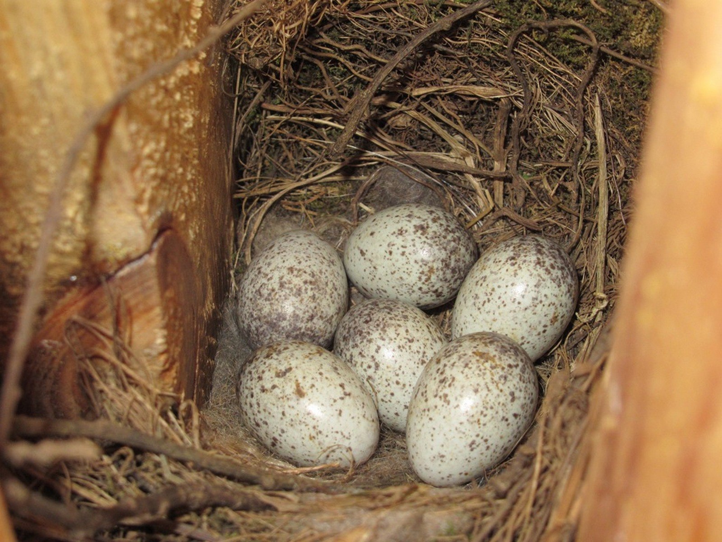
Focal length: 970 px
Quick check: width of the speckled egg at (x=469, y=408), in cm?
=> 1.6 cm
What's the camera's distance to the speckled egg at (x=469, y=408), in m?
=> 0.129 m
